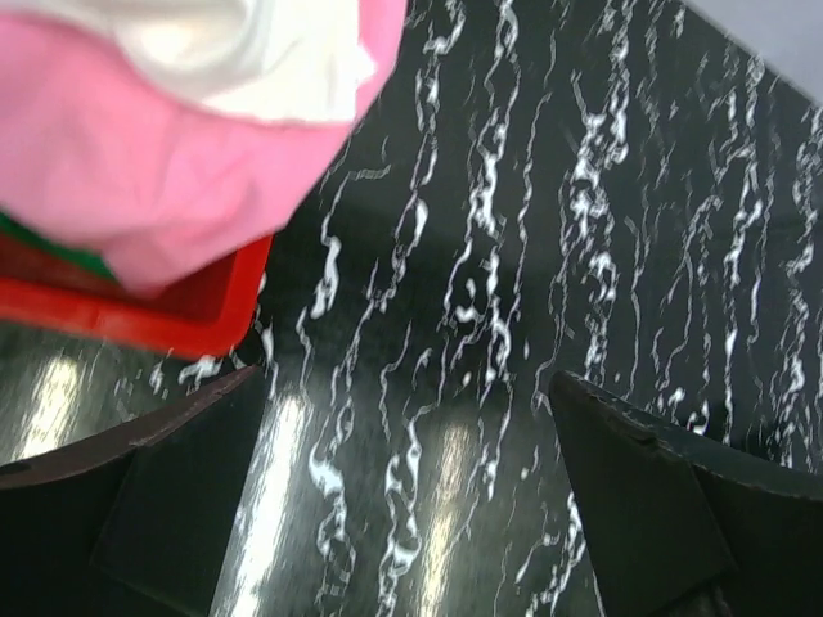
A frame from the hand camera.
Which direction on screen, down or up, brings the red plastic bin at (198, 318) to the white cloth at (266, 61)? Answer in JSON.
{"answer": "up"}
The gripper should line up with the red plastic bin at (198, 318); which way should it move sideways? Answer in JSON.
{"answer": "left"}
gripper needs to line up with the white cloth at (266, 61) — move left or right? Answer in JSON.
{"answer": "left"}
